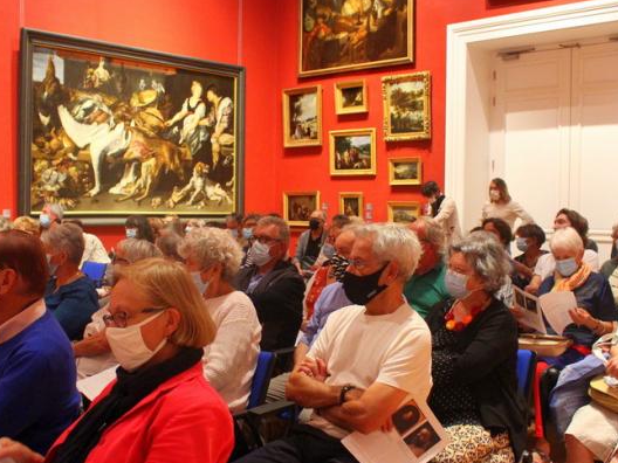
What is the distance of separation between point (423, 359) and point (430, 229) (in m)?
2.46

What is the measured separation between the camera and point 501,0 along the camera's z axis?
12.1 metres

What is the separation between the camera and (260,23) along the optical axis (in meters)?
15.1

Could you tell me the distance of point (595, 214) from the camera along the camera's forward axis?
39.2 feet

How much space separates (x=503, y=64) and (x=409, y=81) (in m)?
1.60

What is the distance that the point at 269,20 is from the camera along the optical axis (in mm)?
15272

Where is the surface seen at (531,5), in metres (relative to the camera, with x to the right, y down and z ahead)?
(3.40, -3.45, 11.77)

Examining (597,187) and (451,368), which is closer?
(451,368)

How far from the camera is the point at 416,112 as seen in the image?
13135mm

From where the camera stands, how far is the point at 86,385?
411 cm

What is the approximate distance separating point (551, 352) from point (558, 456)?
1276 millimetres

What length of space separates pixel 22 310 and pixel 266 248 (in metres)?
2.72

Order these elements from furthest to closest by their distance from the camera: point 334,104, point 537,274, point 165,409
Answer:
point 334,104
point 537,274
point 165,409

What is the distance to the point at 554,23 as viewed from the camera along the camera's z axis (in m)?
11.5

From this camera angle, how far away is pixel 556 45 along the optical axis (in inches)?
483

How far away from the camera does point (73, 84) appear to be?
39.7 feet

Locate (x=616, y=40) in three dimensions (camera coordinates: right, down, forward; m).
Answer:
(4.64, -2.89, 11.67)

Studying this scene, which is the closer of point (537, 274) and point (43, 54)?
point (537, 274)

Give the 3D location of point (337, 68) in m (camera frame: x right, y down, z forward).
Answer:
(0.53, -3.02, 14.20)

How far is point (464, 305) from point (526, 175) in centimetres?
944

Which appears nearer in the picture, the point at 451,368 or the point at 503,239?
the point at 451,368

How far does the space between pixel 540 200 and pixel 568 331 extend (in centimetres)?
732

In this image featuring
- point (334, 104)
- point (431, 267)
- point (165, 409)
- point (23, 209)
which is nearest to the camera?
point (165, 409)
